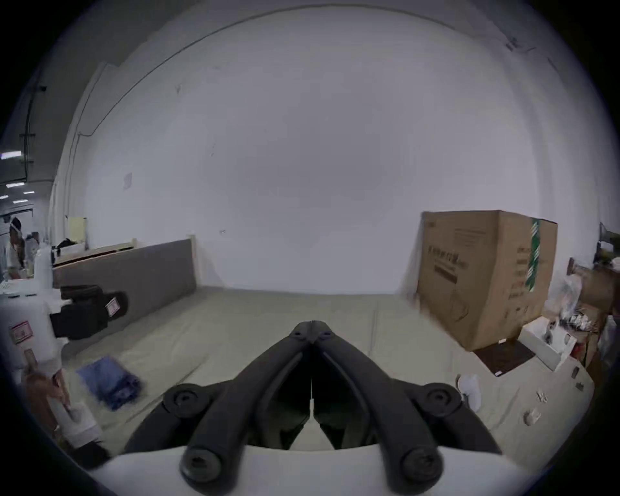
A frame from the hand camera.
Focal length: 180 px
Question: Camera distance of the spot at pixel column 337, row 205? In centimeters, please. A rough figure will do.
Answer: 100

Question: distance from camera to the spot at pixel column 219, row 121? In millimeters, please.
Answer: 1019

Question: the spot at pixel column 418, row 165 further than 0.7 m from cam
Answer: yes

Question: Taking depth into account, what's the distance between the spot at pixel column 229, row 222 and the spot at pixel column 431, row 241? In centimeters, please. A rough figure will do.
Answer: 122

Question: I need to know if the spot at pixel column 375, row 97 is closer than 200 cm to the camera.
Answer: yes

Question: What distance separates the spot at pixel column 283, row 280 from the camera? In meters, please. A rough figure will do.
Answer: 1.12

